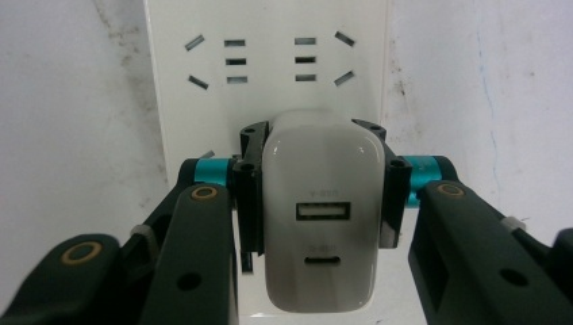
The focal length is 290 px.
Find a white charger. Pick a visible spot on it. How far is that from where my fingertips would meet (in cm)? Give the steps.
Where the fingertips would meet: pixel (309, 179), depth ≈ 11.2 cm
White charger: pixel (323, 152), depth ≈ 7.9 cm
Forward = object depth − fingertip depth = 7.9 − 11.2 = -3.3 cm
Right of the fingertips ≈ 0.1 cm
Down from the fingertips ≈ -0.9 cm
Straight-line distance = √(forward² + right² + down²) = √((-3.3)² + 0.1² + (-0.9)²) = 3.4 cm
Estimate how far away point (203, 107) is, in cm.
11.1
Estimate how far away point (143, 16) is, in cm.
12.8
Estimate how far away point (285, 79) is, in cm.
10.8
